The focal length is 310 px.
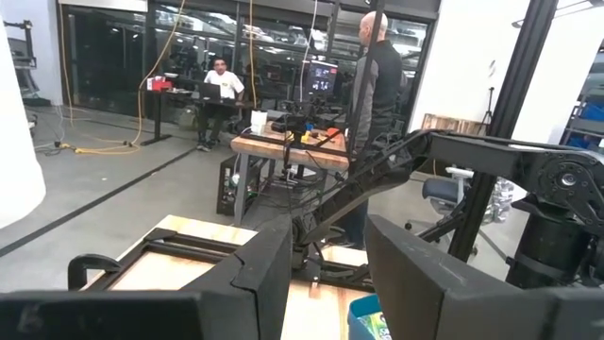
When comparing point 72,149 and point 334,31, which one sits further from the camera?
point 334,31

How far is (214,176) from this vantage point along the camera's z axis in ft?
12.38

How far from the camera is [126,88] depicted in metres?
4.83

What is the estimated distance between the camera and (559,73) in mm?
3314

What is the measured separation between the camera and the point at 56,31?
184.62 inches

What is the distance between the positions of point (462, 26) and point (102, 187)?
4899 millimetres

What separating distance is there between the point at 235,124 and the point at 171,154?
997 millimetres

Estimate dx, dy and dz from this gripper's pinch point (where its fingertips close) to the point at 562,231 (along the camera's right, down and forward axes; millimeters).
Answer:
(268, 44, 214)

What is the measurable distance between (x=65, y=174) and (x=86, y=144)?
1.13m

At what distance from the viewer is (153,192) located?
309.7cm

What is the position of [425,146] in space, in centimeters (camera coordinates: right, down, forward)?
(17.9, -3.9, 45.1)

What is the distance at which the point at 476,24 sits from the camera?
416.2 cm

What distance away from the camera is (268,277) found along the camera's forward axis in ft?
0.21

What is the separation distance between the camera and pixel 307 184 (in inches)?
126.60

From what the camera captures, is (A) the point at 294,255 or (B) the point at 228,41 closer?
(A) the point at 294,255

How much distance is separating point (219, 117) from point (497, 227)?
3.96 meters

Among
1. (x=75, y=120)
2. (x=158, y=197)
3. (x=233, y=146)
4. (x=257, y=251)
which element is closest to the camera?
(x=257, y=251)

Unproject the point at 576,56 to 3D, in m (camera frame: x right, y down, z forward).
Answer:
(2.924, -1.253, 3.248)

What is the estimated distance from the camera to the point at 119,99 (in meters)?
4.89

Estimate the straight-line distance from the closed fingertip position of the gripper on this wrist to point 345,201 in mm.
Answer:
491

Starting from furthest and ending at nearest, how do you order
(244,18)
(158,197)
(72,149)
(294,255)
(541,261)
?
(244,18) > (72,149) > (158,197) > (294,255) > (541,261)

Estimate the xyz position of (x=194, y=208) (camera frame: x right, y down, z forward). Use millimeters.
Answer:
(-1034, 334, 2892)

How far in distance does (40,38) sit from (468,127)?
659.5cm

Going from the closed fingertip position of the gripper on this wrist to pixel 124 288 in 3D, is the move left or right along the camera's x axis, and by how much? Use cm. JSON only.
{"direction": "left", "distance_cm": 37.8}

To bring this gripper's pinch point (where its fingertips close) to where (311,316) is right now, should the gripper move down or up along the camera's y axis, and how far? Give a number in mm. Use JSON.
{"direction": "down", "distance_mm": 278}

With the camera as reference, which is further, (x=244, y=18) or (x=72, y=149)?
(x=244, y=18)

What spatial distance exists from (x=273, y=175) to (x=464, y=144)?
9.599ft
